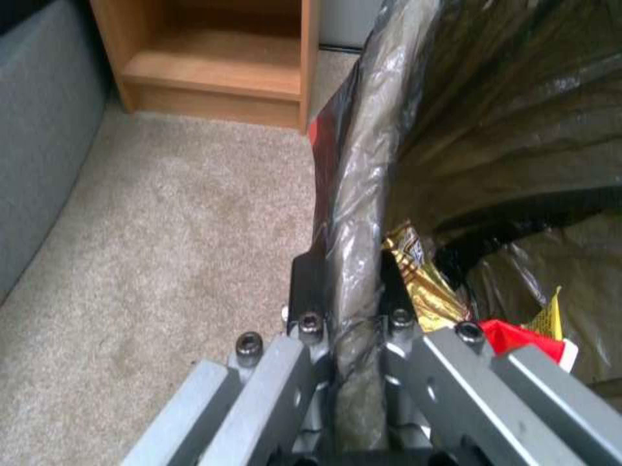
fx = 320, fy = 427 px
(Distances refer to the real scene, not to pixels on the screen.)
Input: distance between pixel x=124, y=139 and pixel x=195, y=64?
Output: about 18.4 centimetres
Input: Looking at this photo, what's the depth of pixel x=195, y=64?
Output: about 66.0 centimetres
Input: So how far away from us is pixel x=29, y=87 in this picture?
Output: about 46.0 centimetres
